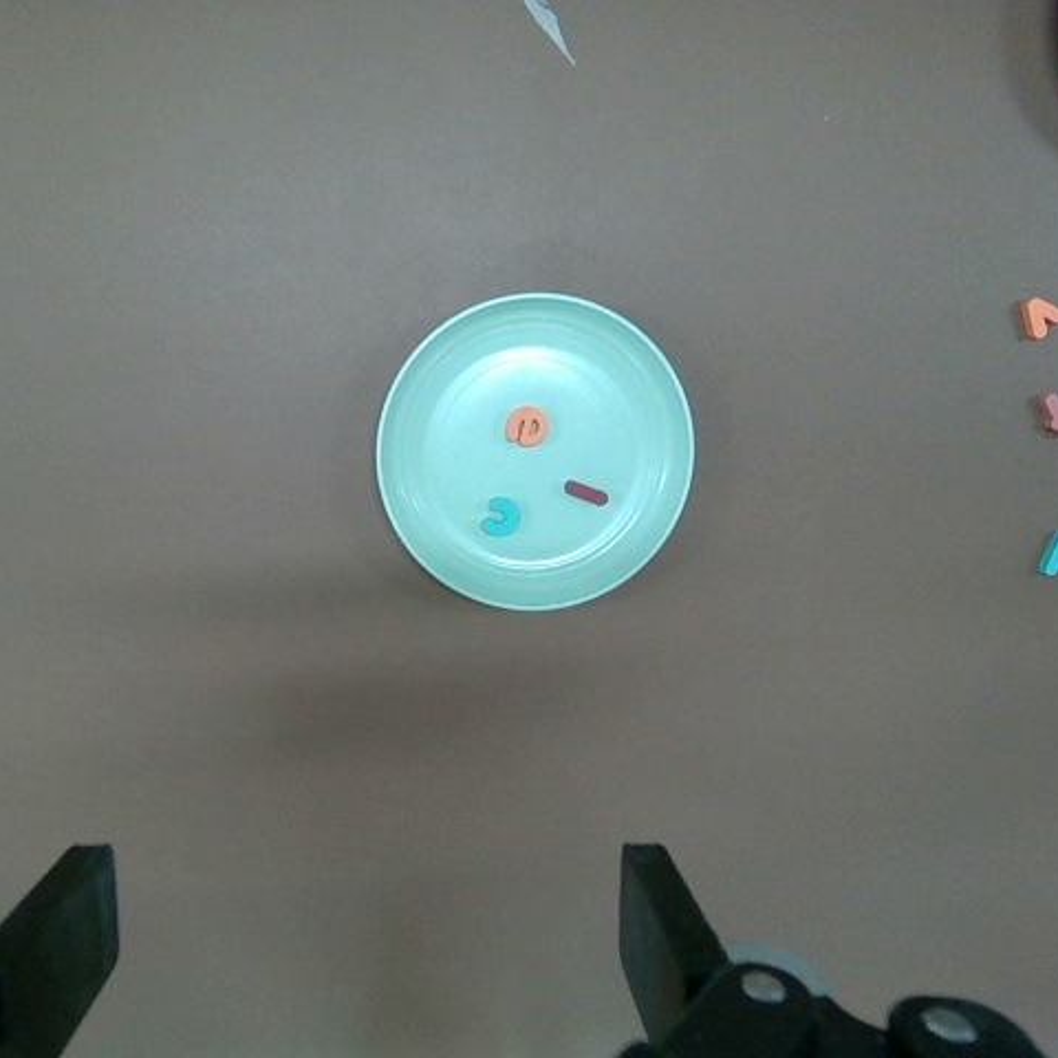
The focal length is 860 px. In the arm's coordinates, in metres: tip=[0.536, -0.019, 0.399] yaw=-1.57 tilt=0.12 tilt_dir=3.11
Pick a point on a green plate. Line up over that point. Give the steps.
Green plate: pixel (499, 516)
Where the gripper would land: (411, 512)
Gap right in the picture ≈ 0.056 m
Gap up in the picture ≈ -0.006 m
Picture right, in the arm's axes = (cos(yaw), sin(yaw)) = (cos(-1.57), sin(-1.57)) = (0.001, -1.000)
Picture up, in the arm's axes = (-sin(yaw), cos(yaw)) = (1.000, 0.001)
Move = gap right × picture right + gap up × picture up = 0.056 × (0.001, -1.000) + (-0.006) × (1.000, 0.001) = (-0.006, -0.056) m
Target = tip + move = (0.536, -0.019) + (-0.006, -0.056) = (0.530, -0.075) m
Length of the move = √((-0.006)² + (-0.056)²) = 0.056 m
Already lined up (within 0.02 m)? 0.056 ≥ 0.02, so no
